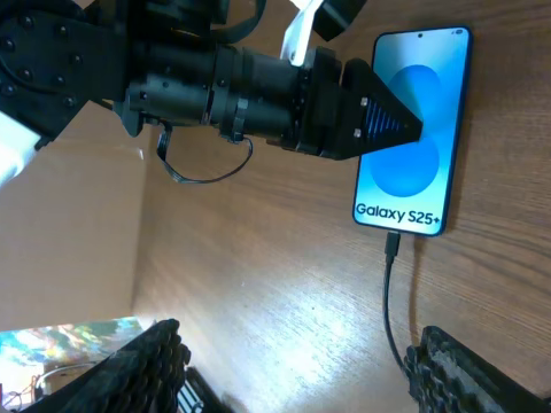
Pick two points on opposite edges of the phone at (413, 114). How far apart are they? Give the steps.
Real size: about 16.0 cm
Edges: (397, 230), (425, 30)
Size in the image = sqrt((425 - 397)^2 + (230 - 30)^2) = 202 px
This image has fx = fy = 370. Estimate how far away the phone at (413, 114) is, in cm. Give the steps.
Depth = focal length * real size / size in the image = 370 * 16.0 / 202 = 29.3 cm
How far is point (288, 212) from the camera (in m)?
0.438
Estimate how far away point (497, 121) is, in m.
0.260
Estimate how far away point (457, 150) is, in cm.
28.1
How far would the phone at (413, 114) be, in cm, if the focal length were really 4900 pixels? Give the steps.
Depth = focal length * real size / size in the image = 4900 * 16.0 / 202 = 388.1 cm
